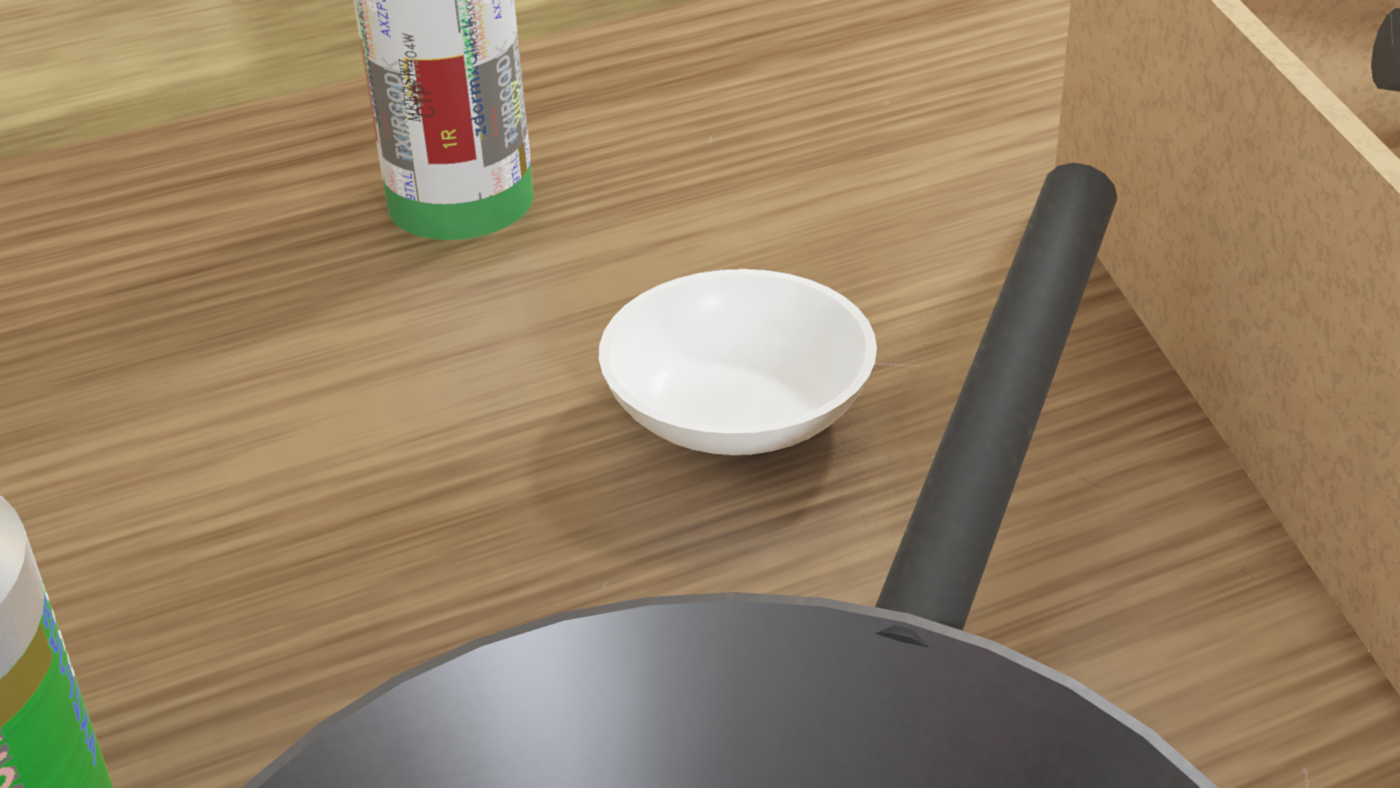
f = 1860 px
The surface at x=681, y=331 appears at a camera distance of 23 inches.
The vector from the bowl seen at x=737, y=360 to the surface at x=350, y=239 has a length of 6 inches.
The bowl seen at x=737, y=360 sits 23 inches from the camera.
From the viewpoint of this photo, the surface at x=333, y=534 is 21 inches away.
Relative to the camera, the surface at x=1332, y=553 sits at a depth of 19 inches.
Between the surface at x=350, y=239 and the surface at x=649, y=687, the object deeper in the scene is the surface at x=350, y=239.
